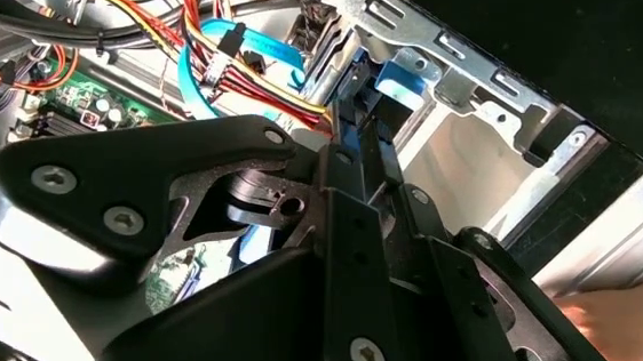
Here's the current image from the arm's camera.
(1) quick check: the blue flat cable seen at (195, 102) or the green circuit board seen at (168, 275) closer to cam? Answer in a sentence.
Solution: For the blue flat cable seen at (195, 102) versus the green circuit board seen at (168, 275), closer to the camera is the blue flat cable.
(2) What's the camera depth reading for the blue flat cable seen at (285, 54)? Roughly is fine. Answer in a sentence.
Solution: The camera's distance to the blue flat cable seen at (285, 54) comes out to 8 inches.
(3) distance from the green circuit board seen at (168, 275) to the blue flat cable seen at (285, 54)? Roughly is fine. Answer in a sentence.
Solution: The distance of the green circuit board seen at (168, 275) from the blue flat cable seen at (285, 54) is about 10 inches.
